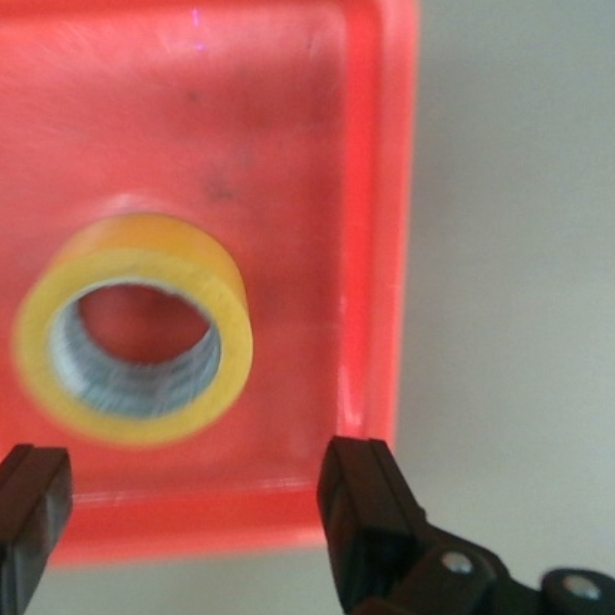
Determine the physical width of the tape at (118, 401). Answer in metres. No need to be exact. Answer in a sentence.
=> The width of the tape at (118, 401) is 0.11 m.
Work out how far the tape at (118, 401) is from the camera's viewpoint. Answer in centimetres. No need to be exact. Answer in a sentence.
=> From where the picture was taken, the tape at (118, 401) is about 30 cm away.
